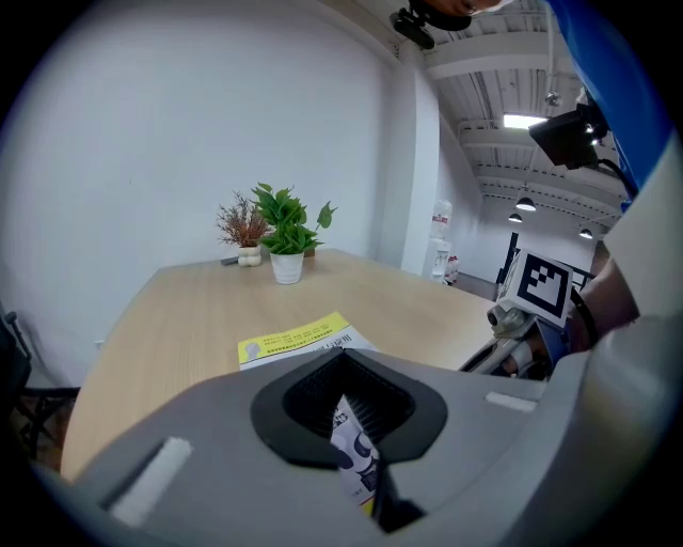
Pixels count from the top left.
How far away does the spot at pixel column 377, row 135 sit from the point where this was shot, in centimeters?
Close to 107.0cm.
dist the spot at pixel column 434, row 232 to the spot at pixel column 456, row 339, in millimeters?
Roughly 1865mm.
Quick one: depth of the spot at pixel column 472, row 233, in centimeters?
It's roughly 384.6cm from the lens.
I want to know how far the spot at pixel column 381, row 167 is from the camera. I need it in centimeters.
Looks like 120.1cm.
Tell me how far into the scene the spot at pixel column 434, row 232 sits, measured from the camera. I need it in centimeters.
About 178.0cm.
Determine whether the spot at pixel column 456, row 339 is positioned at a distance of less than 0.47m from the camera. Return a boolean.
true
